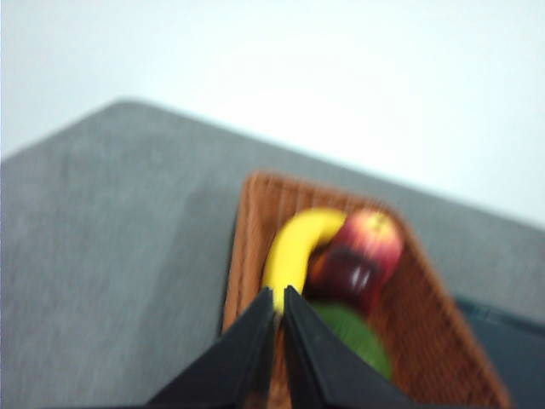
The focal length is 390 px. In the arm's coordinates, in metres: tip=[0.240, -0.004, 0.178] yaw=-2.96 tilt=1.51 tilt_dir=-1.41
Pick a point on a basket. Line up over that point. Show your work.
Basket: pixel (426, 333)
Spot straight below the gripper: below the image
Offset right in the image ≈ 0.163 m
Offset up in the image ≈ 0.156 m
Image right, in the arm's axes = (cos(yaw), sin(yaw)) = (cos(-2.96), sin(-2.96)) = (-0.984, -0.181)
Image up, in the arm's axes = (-sin(yaw), cos(yaw)) = (0.181, -0.984)
Move = offset right · image right + offset up · image up = 0.163 · (-0.984, -0.181) + 0.156 · (0.181, -0.984) = (-0.132, -0.183) m
New position = tip + move = (0.240, -0.004) + (-0.132, -0.183) = (0.108, -0.187) m
Distance to move = √((-0.132)² + (-0.183)²) = 0.226 m
Lined up before the move (within 0.02 m)? 0.226 ≥ 0.02, so no
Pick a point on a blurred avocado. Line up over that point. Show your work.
Blurred avocado: pixel (353, 336)
Spot straight below the gripper: below the image
Offset right in the image ≈ 0.079 m
Offset up in the image ≈ 0.102 m
Image right, in the arm's axes = (cos(yaw), sin(yaw)) = (cos(-2.96), sin(-2.96)) = (-0.984, -0.181)
Image up, in the arm's axes = (-sin(yaw), cos(yaw)) = (0.181, -0.984)
Move = offset right · image right + offset up · image up = 0.079 · (-0.984, -0.181) + 0.102 · (0.181, -0.984) = (-0.059, -0.115) m
New position = tip + move = (0.240, -0.004) + (-0.059, -0.115) = (0.181, -0.119) m
Distance to move = √((-0.059)² + (-0.115)²) = 0.129 m
Lined up before the move (within 0.02 m)? 0.129 ≥ 0.02, so no
